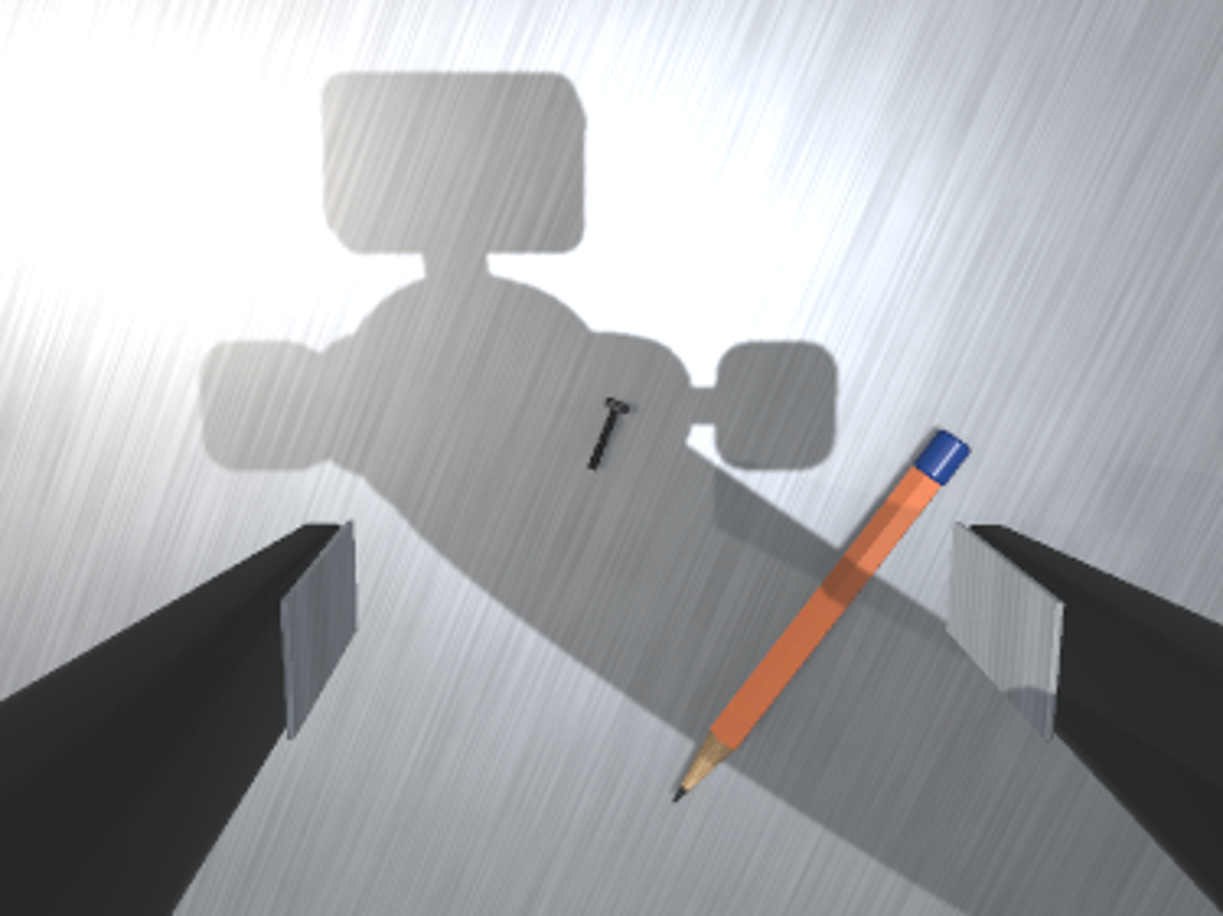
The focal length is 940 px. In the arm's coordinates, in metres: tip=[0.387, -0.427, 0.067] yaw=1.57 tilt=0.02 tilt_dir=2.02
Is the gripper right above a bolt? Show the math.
Bolt: at (608, 428)
Where the gripper would land: (615, 420)
Offset right in the picture ≈ -0.002 m
Offset up in the picture ≈ -0.002 m
Picture right, in the arm's axes = (cos(yaw), sin(yaw)) = (cos(1.57), sin(1.57)) = (0.001, 1.000)
Picture up, in the arm's axes = (-sin(yaw), cos(yaw)) = (-1.000, 0.001)
Move = offset right · picture right + offset up · picture up = -0.002 · (0.001, 1.000) + (-0.002) · (-1.000, 0.001) = (0.002, -0.002) m
New position = tip + move = (0.387, -0.427) + (0.002, -0.002) = (0.389, -0.429) m
Length of the move = √(0.002² + (-0.002)²) = 0.003 m
Lined up (within 0.02 m)? 0.003 < 0.02, so yes
